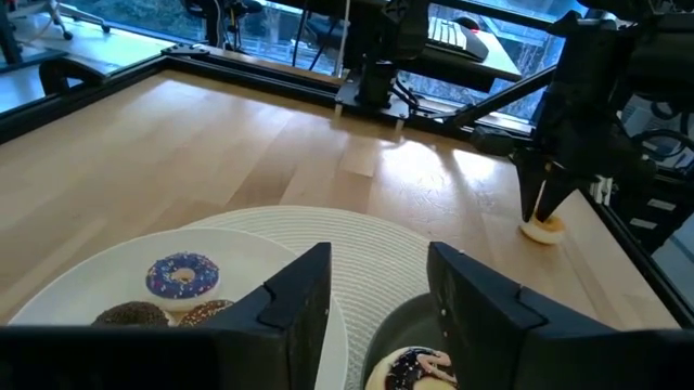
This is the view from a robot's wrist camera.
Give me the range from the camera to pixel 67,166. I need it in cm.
The distance between the lens and pixel 67,166 is 35.0cm.
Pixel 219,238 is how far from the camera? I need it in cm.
The camera is separated from pixel 219,238 by 28.1cm.
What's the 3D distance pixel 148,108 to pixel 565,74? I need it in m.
The vector from pixel 148,108 to pixel 565,74 has a length of 0.509m.
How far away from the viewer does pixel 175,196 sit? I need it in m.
In camera coordinates, pixel 175,196 has a depth of 0.345m.
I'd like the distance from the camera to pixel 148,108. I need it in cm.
Measured from the camera, pixel 148,108 is 48.0cm away.
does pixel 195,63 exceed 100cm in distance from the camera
No
